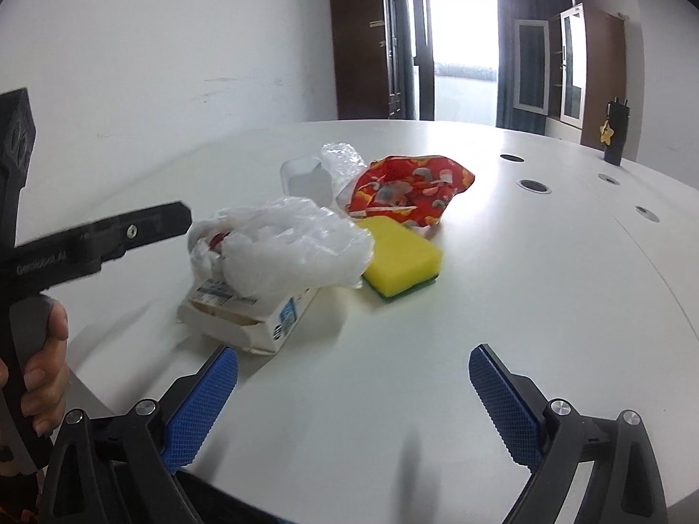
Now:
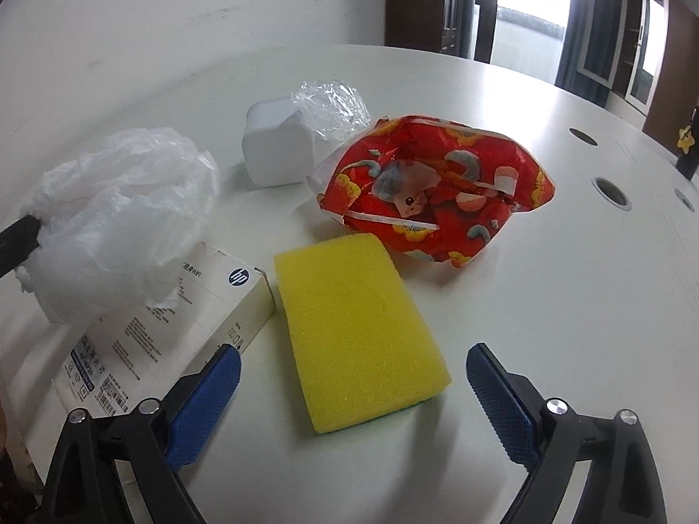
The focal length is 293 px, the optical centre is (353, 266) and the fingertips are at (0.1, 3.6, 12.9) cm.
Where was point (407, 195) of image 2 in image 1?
[396, 199]
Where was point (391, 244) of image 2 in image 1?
[394, 218]
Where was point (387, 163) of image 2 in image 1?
[382, 183]
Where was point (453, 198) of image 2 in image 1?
[421, 192]
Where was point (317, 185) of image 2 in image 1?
[344, 201]
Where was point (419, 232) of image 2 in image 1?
[407, 210]
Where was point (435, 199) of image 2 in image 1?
[412, 195]
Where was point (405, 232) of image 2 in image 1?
[400, 212]
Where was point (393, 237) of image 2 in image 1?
[395, 215]
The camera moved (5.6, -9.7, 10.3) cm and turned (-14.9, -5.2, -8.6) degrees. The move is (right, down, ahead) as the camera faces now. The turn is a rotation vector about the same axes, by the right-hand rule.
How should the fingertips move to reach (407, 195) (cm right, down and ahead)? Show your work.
In image 1: (396, 199)
Lens distortion: small
With the camera's turn undone = (396, 199) rotated by (14.9, 5.2, 8.6) degrees = (446, 120)
Disparity in y = 120 - 195 = -75 px
Pixels from centre = 120 - 266 = -146 px
Depth = (focal length · move down - pixels from centre · move ahead) / disparity = (293 · (-9.7) - (-146) · 10.3) / (-75) = (-2842.1 - (-1503.8)) / (-75) = -1338.3 / (-75) = 17.8 cm
Right of the camera ≈ 3.4 cm
Down from the camera ≈ -4.5 cm
Offset = (right, down, depth) - fingertips = (3.4, -4.5, 17.8) - (0.1, 3.6, 12.9) = (3.3, -8.1, 4.9) cm
Between the fingers? no
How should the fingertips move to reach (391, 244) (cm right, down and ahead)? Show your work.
In image 1: (394, 218)
Lens distortion: small
With the camera's turn undone = (394, 218) rotated by (14.9, 5.2, 8.6) degrees = (440, 143)
Disparity in y = 143 - 244 = -101 px
Pixels from centre = 143 - 266 = -123 px
Depth = (focal length · move down - pixels from centre · move ahead) / disparity = (293 · (-9.7) - (-123) · 10.3) / (-101) = (-2842.1 - (-1266.9)) / (-101) = -1575.2 / (-101) = 15.6 cm
Right of the camera = (x - centre x) · depth / focal length = (391 - 353) · 15.6 / 293 = 2.0 cm
Down from the camera = (y - centre y) · depth / focal length = (244 - 266) · 15.6 / 293 = -1.2 cm
Offset = (right, down, depth) - fingertips = (2.0, -1.2, 15.6) - (0.1, 3.6, 12.9) = (1.9, -4.8, 2.7) cm
Between the fingers? no
